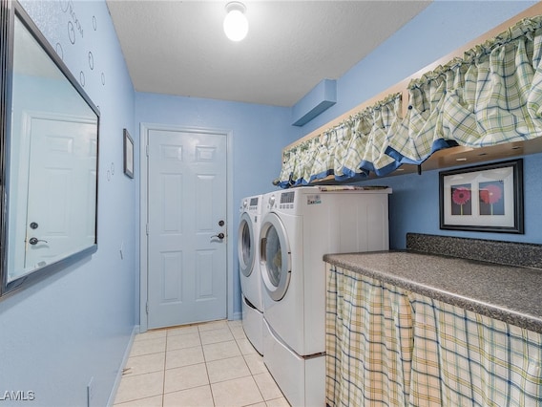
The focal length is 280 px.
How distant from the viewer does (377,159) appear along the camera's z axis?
4.94 ft

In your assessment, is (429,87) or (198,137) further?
(198,137)

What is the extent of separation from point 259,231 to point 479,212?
4.58 ft

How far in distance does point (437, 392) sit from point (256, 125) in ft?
9.26

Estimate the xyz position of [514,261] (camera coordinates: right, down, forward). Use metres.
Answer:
(1.08, 0.26, 1.25)

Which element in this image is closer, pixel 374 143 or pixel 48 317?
pixel 48 317

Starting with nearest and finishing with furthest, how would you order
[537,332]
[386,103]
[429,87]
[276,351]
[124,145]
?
[537,332] → [429,87] → [386,103] → [276,351] → [124,145]

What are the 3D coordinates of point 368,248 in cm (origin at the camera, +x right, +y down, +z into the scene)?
(61, 28, 176)

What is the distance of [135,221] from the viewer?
2.80 metres

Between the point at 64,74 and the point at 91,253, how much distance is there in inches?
29.3

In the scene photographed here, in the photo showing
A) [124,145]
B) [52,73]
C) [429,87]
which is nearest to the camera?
[52,73]

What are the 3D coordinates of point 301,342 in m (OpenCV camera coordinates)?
(0.17, 0.77, 1.58)

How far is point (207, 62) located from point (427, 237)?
2.08 meters

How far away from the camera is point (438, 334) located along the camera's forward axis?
989mm

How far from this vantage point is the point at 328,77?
102 inches

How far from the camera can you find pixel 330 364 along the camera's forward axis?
158 cm

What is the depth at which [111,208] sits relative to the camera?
1.77 m

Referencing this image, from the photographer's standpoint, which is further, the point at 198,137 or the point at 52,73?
the point at 198,137

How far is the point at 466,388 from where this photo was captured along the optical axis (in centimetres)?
90

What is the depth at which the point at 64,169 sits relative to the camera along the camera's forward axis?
0.96m

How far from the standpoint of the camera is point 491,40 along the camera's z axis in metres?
0.98

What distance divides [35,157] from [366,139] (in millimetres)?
1546

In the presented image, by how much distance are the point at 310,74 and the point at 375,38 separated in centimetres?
66
